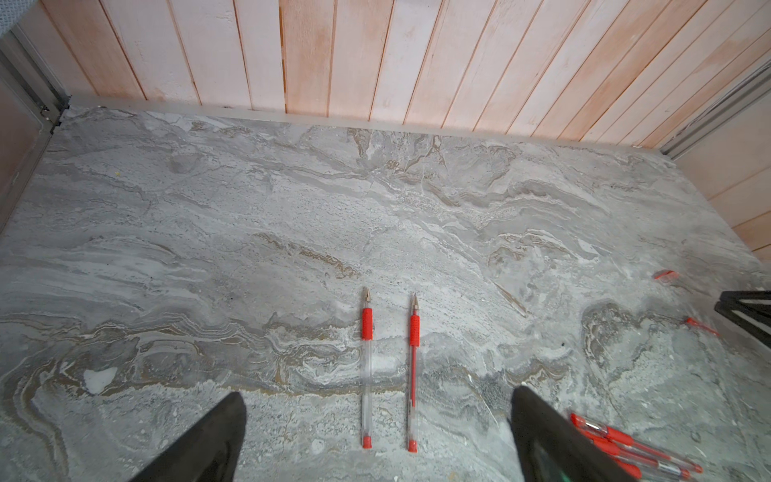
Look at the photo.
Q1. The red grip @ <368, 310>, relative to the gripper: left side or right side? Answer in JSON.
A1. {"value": "left"}

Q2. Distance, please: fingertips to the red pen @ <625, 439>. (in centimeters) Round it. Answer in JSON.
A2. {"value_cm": 34}

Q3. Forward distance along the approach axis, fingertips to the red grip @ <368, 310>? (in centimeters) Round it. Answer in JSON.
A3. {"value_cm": 16}

